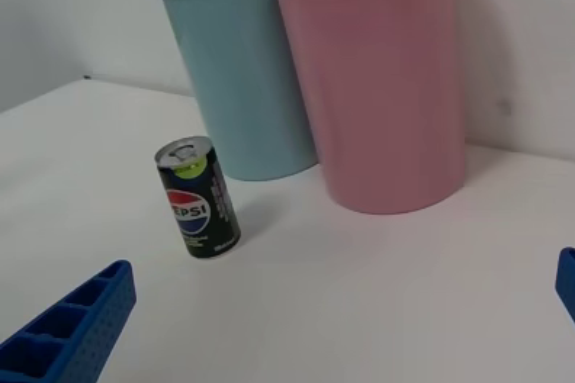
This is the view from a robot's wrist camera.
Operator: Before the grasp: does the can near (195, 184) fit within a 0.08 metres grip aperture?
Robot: yep
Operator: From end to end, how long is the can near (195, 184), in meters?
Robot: 0.11
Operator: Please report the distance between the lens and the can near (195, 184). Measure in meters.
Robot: 0.49
